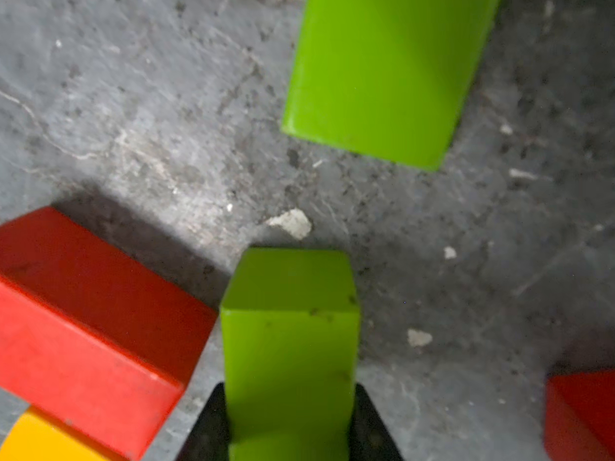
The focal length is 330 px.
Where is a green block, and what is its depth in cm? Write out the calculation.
Position in the image: (288, 318)
Endpoints: (225, 376), (354, 376)
Size in pixels = 354 - 225 = 129 px
Real size ≈ 2.9 cm
Depth = focal length * real size / size in pixels = 330 * 2.9 / 129 = 7.4 cm
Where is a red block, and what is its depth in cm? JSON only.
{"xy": [63, 323], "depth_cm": 7.5}
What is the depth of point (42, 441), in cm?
8.5
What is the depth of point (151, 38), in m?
0.083
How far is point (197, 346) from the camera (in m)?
0.089
